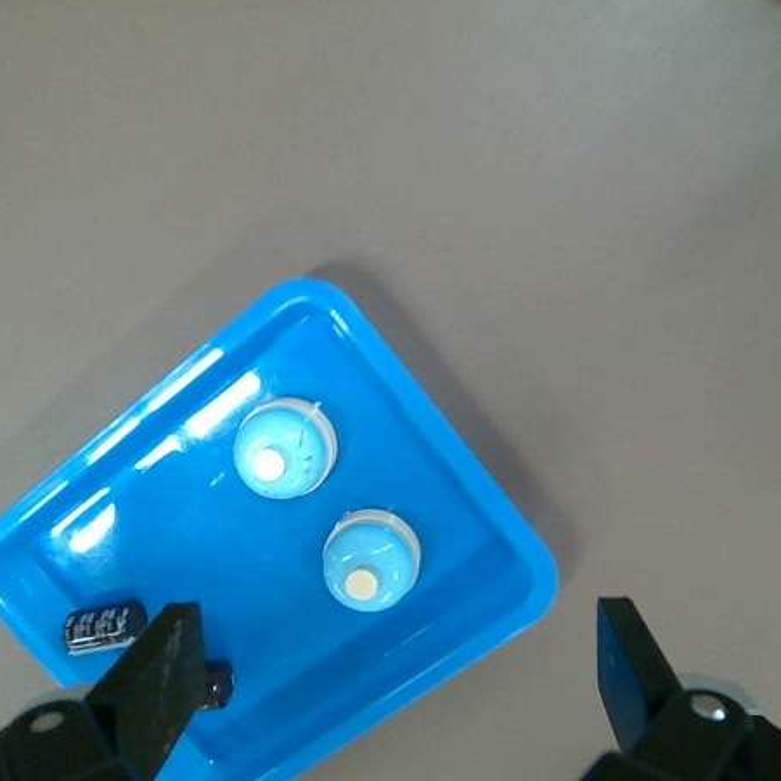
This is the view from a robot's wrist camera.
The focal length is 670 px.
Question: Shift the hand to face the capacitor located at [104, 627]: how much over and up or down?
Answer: Slide 21.1 cm left and 14.3 cm down.

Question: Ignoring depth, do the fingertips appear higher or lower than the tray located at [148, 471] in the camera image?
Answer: In the camera image, the fingertips appear lower than the tray located at [148, 471].

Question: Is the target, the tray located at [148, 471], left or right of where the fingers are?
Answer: Left, as far as I can tell.

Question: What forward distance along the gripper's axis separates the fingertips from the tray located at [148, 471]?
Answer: Close to 28.5 cm.

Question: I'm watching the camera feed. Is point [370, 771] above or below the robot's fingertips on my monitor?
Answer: Point [370, 771] appears below the robot's fingertips in the 2D image.

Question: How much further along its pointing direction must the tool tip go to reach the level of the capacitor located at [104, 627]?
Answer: Roughly 26.3 cm.

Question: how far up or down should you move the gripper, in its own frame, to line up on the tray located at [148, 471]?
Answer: Shift 4.3 cm down.

